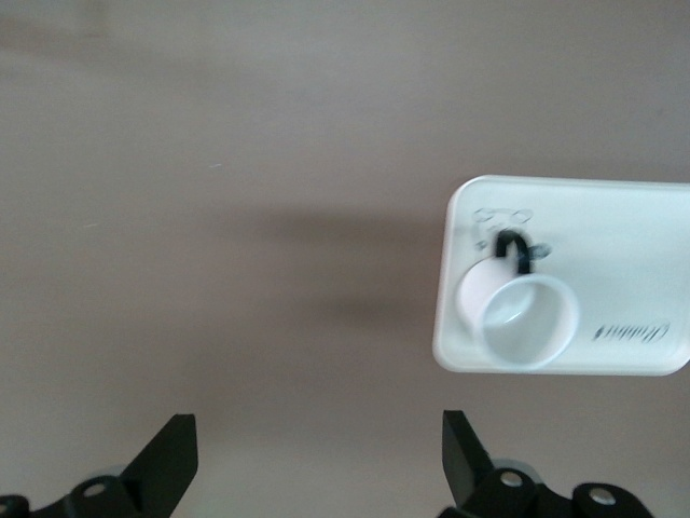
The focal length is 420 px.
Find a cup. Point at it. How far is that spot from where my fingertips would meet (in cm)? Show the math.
Where the fingertips would meet: pixel (322, 421), depth: about 16.4 cm
Cup: pixel (521, 313), depth: about 45.7 cm
Forward = object depth - fingertip depth = 45.7 - 16.4 = 29.3 cm
Right of the fingertips: about 20.0 cm
Down from the fingertips: about -0.8 cm
Total distance = sqrt(forward^2 + right^2 + down^2) = sqrt(29.3^2 + 20.0^2 + (-0.8)^2) = 35.5 cm
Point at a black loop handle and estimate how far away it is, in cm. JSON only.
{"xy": [507, 236], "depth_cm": 43.0}
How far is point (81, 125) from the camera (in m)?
0.398
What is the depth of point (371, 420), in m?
0.498
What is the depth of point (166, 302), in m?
0.449
